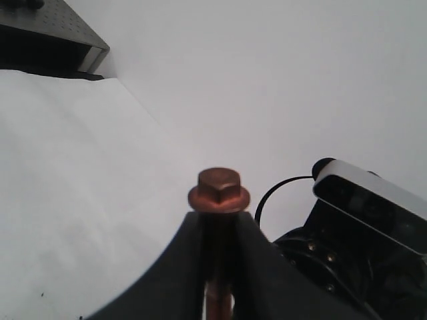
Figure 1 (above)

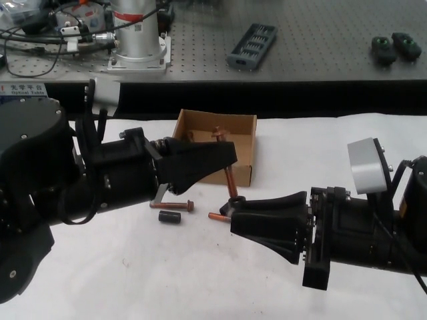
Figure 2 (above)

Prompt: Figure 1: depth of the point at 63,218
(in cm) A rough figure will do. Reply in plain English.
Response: The point at 63,218 sits about 39 cm away.

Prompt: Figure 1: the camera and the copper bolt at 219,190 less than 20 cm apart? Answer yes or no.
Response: yes

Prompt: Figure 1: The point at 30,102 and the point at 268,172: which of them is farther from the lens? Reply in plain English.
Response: The farther one is the point at 268,172.

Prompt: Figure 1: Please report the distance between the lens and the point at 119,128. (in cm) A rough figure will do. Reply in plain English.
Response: Estimated at 66 cm.

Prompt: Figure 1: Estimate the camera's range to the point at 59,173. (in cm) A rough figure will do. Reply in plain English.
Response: 45 cm, roughly.

